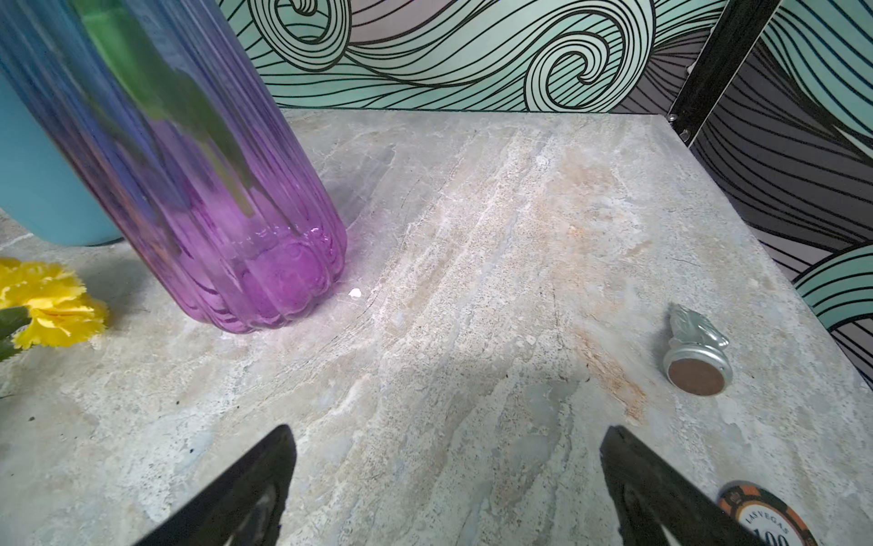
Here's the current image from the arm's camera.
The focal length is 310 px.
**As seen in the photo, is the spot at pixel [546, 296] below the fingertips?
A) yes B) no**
B

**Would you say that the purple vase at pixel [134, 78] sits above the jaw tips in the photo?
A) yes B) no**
A

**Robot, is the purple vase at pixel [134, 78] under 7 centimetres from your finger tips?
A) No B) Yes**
A

